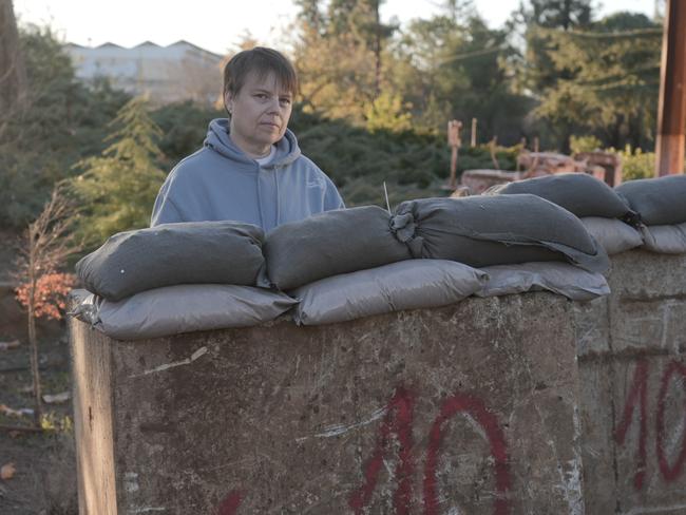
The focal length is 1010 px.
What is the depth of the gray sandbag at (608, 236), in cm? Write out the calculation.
Opposite edges: (581, 219), (643, 244)
True span ≈ 26.0 cm
Span in pixels = √((643 − 581)² + (244 − 219)²) = 67 px
Depth = focal length × true span / span in pixels = 1010 × 26.0 / 67 = 391.9 cm
